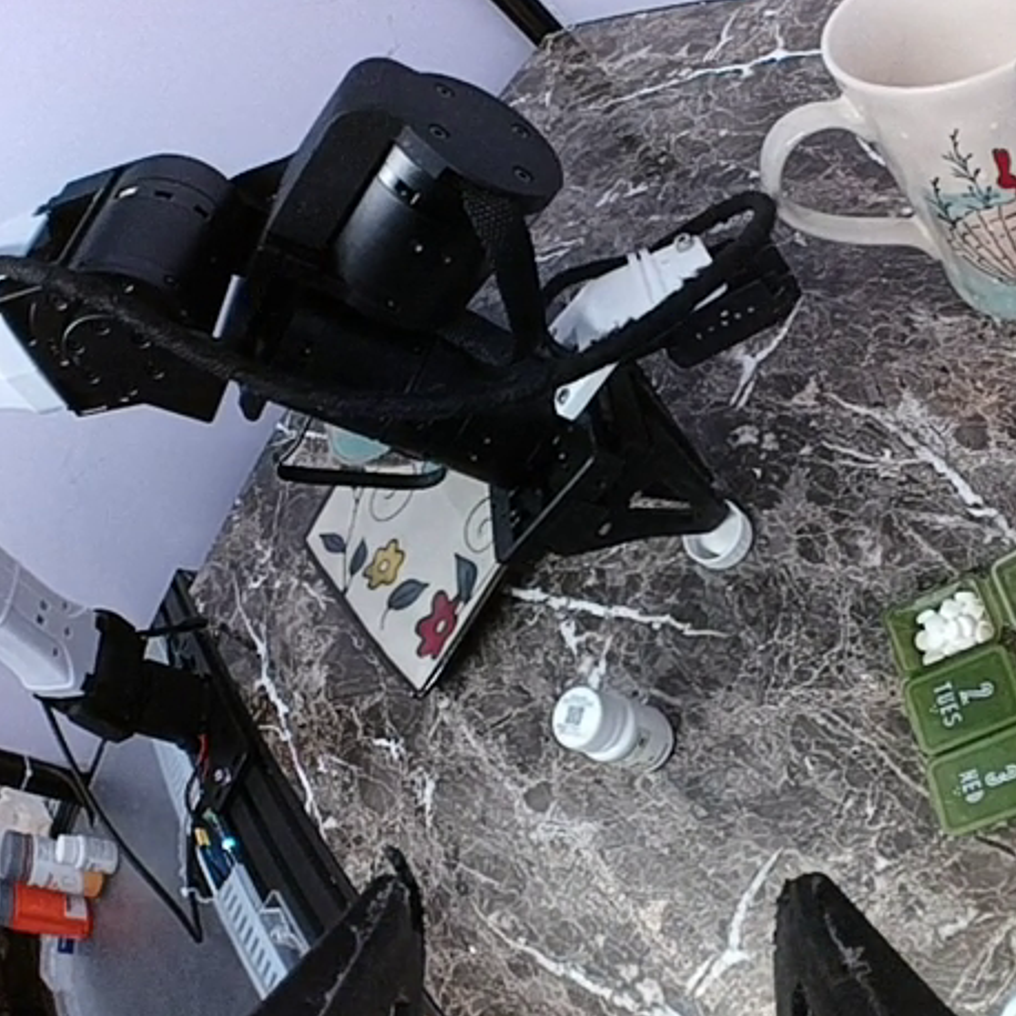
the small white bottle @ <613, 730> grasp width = 2.9cm.
